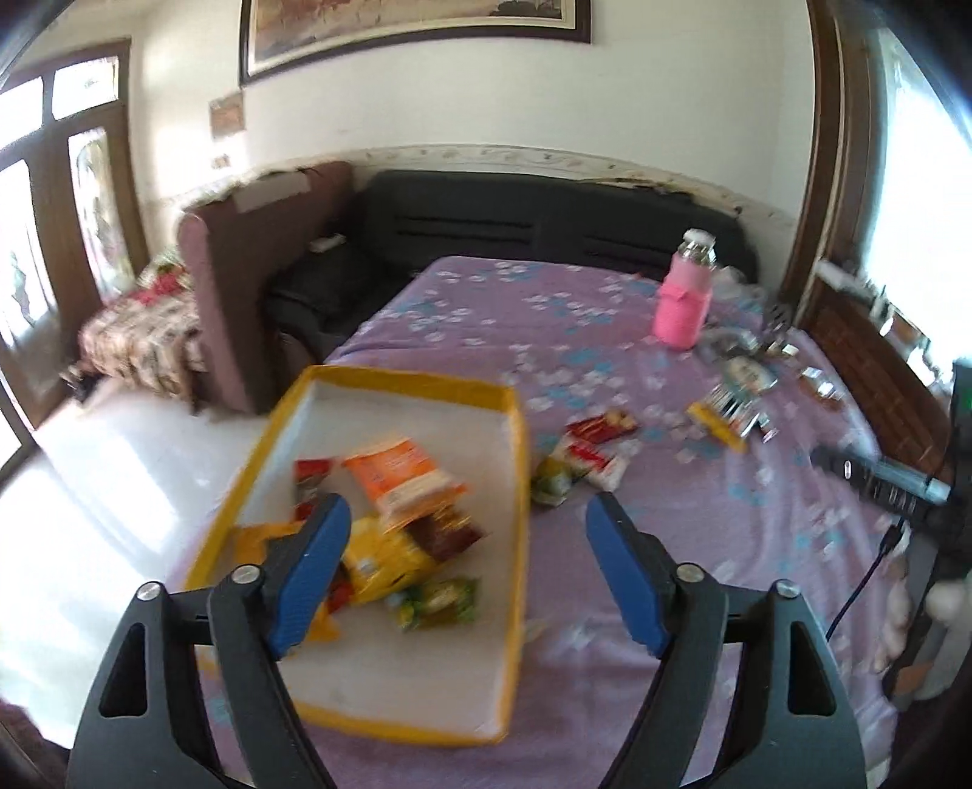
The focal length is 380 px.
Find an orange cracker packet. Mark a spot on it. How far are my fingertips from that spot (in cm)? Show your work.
Where the fingertips would meet: at (467, 496), depth ≈ 13.1 cm
Orange cracker packet: at (404, 483), depth ≈ 27.0 cm
Ahead = object depth - fingertip depth = 27.0 - 13.1 = 13.9 cm
Right of the fingertips ≈ -4.7 cm
Down from the fingertips ≈ 2.8 cm
Distance = √(ahead² + right² + down²) = √(13.9² + (-4.7)² + 2.8²) = 14.9 cm
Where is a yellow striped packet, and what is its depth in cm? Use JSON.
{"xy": [726, 416], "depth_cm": 35.1}
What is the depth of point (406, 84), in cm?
130.0
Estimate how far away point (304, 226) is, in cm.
135.6
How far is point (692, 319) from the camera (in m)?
0.488
